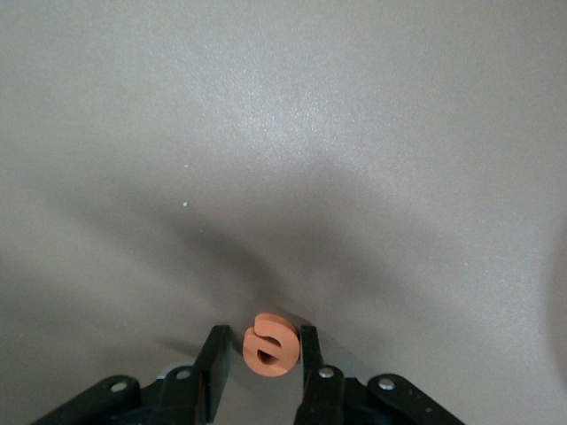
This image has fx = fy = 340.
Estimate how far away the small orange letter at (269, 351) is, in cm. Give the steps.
True size ≈ 2.7 cm
Endpoints: (262, 375), (281, 317)
Apparent size = √((281 − 262)² + (375 − 317)²) = 61 px
Depth = focal length × true size / apparent size = 340 × 2.7 / 61 = 15.0 cm
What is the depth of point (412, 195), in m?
0.147
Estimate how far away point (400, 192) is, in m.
0.147
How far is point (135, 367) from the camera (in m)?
0.156
